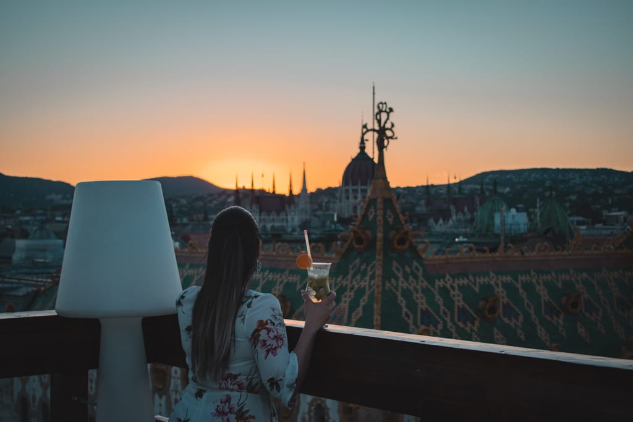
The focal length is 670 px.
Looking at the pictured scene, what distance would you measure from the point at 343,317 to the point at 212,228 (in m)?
12.0

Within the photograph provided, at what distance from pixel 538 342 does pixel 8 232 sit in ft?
249

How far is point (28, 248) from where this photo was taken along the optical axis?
64312 mm

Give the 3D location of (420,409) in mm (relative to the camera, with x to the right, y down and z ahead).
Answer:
(441, 848, 2869)

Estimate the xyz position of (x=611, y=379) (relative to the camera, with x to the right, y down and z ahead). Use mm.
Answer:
(1055, 603, 2406)

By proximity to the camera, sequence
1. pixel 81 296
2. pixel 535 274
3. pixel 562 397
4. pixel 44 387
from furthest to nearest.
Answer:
pixel 535 274, pixel 44 387, pixel 81 296, pixel 562 397

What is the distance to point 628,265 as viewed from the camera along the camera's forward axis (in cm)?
2022

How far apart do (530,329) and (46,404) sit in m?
11.5

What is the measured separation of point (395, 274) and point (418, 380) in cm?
1229

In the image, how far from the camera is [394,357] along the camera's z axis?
2.96 m

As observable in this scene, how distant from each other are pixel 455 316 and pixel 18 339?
12.6m

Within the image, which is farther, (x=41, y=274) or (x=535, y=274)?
(x=41, y=274)

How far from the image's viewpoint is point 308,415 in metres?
12.1

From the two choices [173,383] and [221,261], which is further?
[173,383]

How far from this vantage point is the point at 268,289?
16906 millimetres

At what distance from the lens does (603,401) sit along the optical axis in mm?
2420

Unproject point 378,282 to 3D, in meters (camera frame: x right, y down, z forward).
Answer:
(1.35, 1.56, 14.77)

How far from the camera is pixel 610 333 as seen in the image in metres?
17.6

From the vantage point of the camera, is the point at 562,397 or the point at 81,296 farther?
the point at 81,296

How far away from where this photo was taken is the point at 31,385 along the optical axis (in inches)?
533

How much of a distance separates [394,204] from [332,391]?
493 inches

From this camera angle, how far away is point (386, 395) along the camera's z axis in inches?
117

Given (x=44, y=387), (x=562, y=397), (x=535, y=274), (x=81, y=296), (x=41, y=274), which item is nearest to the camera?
(x=562, y=397)
